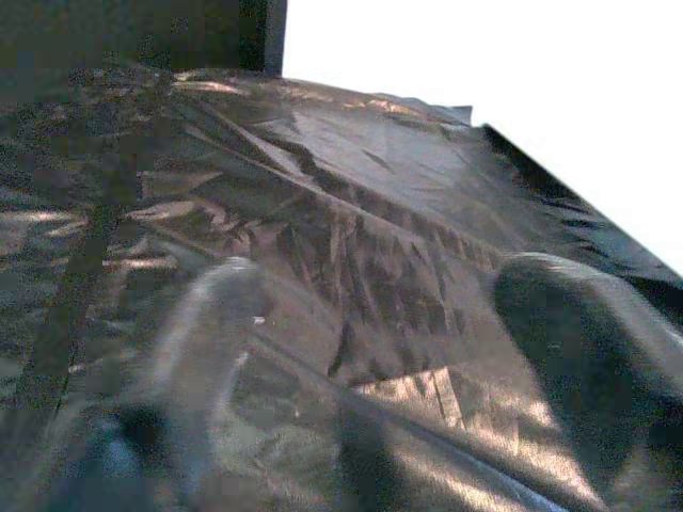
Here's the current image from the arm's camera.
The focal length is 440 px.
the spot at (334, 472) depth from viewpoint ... 136 millimeters
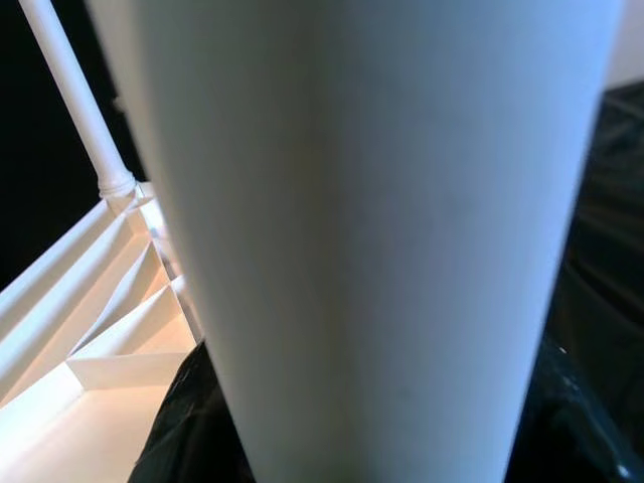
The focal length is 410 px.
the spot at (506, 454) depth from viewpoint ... 63 millimeters
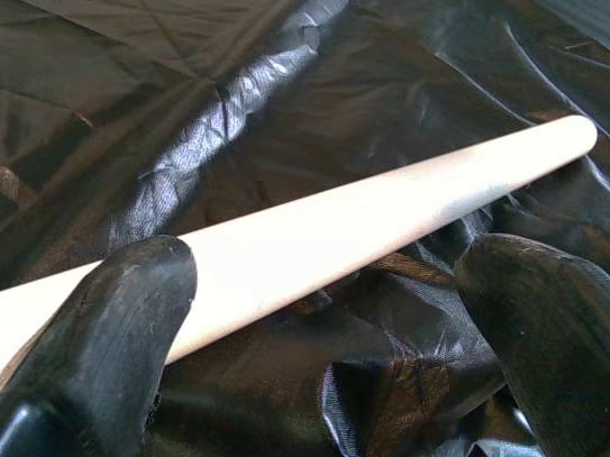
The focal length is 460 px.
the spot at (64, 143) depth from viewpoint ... 198 millimeters
